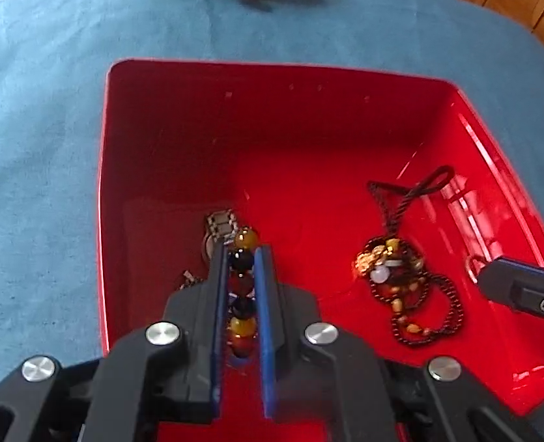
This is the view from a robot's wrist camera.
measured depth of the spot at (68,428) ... 66 mm.
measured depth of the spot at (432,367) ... 74 mm.
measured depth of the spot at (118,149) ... 236 mm.
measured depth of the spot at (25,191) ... 211 mm.
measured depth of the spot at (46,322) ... 180 mm.
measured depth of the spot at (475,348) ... 240 mm.
